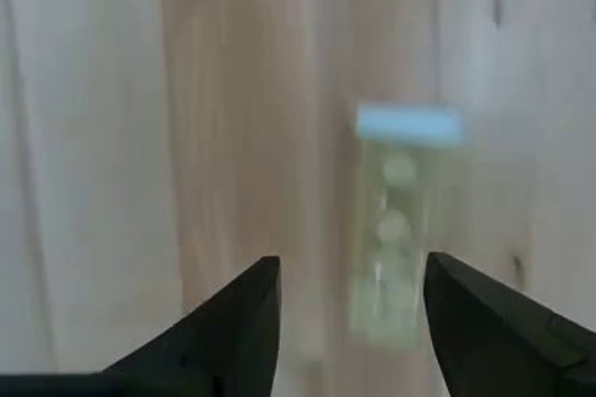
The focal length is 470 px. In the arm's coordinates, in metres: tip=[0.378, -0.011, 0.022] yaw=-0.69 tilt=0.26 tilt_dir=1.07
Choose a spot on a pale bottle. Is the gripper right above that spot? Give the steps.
Pale bottle: pixel (397, 227)
Where the gripper would land: (346, 246)
Gap right in the picture ≈ 0.016 m
Gap up in the picture ≈ 0.006 m
Picture right, in the arm's axes = (cos(yaw), sin(yaw)) = (cos(-0.69), sin(-0.69)) = (0.771, -0.637)
Picture up, in the arm's axes = (-sin(yaw), cos(yaw)) = (0.637, 0.771)
Move = gap right × picture right + gap up × picture up = 0.016 × (0.771, -0.637) + 0.006 × (0.637, 0.771) = (0.016, -0.006) m
New position = tip + move = (0.378, -0.011) + (0.016, -0.006) = (0.394, -0.017) m
Length of the move = √(0.016² + (-0.006)²) = 0.017 m
Lined up (within 0.02 m)? 0.017 < 0.02, so yes
